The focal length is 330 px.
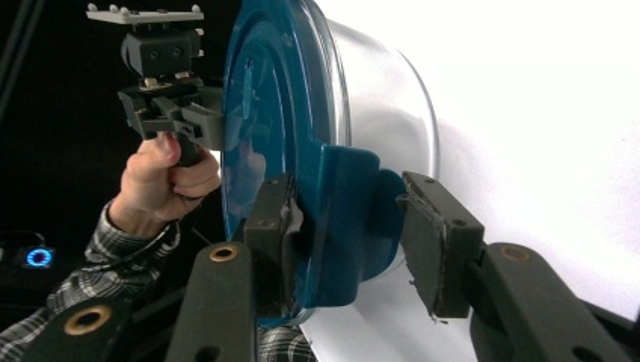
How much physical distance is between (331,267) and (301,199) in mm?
21

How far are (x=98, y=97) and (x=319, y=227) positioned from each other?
113.3 centimetres

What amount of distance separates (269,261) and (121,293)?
346 millimetres

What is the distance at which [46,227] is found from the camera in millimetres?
1036

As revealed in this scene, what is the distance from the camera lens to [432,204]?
3.17 inches

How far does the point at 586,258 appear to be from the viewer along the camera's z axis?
112 millimetres

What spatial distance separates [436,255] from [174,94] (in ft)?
0.82

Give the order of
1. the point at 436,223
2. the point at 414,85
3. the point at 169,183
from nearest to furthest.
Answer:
the point at 436,223
the point at 414,85
the point at 169,183

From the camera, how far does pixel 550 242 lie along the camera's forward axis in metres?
0.12

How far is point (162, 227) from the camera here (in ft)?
1.11

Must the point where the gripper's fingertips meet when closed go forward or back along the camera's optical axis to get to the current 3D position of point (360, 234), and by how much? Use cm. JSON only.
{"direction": "back", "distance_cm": 2.0}

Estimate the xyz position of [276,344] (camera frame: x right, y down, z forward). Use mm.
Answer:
(-45, 173, 344)

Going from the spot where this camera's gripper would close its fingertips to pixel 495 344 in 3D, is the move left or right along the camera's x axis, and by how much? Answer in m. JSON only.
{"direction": "right", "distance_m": 0.026}

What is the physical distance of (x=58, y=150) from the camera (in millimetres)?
979

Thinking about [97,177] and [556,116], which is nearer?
[556,116]

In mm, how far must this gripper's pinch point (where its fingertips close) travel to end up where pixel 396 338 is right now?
89

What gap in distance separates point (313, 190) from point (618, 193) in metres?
0.10

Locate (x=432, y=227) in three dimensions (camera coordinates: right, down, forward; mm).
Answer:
(26, 11, 76)

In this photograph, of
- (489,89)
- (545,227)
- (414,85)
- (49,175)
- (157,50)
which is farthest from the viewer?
(49,175)

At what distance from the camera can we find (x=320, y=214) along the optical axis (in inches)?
3.45

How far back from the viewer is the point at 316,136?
0.292ft

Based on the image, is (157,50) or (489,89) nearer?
(489,89)

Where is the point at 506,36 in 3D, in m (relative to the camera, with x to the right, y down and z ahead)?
(0.093, -0.072, 0.162)

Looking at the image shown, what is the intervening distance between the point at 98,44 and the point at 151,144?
90.9cm

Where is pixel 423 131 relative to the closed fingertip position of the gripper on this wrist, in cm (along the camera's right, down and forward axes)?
(4.8, -3.3, 6.8)

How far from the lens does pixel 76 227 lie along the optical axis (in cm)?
107.9

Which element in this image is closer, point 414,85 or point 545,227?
point 545,227
